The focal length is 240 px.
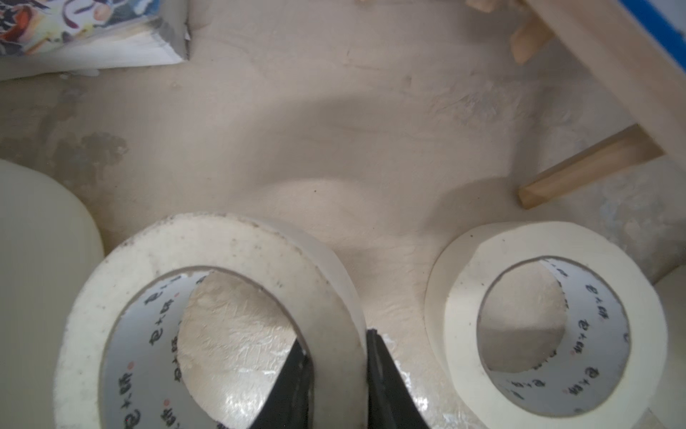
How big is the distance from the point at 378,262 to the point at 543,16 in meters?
0.141

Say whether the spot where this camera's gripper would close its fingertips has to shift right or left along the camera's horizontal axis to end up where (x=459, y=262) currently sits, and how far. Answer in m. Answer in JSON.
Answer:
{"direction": "right", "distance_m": 0.071}

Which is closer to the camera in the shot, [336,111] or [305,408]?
[305,408]

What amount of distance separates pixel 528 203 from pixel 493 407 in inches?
4.60

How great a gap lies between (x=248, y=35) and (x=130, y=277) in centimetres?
17.9

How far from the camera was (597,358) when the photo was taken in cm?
14.3

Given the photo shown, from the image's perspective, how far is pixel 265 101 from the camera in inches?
7.18

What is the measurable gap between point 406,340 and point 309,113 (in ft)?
0.550

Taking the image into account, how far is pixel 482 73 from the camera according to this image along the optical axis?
175mm

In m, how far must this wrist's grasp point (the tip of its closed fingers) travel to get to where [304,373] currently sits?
0.024

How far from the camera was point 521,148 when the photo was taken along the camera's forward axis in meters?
0.171

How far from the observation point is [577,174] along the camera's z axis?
132 mm

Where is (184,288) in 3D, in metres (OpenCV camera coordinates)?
(-0.067, 0.031, 0.105)

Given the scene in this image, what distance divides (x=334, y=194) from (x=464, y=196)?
9.2cm

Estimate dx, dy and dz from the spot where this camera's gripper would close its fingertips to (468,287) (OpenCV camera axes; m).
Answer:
(0.072, -0.012, 0.039)

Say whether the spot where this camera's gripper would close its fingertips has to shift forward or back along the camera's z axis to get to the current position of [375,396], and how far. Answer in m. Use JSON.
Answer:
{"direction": "back", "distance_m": 0.026}

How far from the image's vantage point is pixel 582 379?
0.143 metres

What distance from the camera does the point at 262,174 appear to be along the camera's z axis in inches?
7.07

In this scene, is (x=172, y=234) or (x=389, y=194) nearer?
(x=172, y=234)

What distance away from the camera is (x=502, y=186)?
0.559ft

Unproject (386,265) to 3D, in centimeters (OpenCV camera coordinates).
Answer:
(3.4, 3.5, 17.2)

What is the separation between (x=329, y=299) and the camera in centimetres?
7.8

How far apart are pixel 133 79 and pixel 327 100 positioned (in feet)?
0.506

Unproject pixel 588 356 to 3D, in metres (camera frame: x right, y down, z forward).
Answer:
(0.153, 0.082, 0.147)
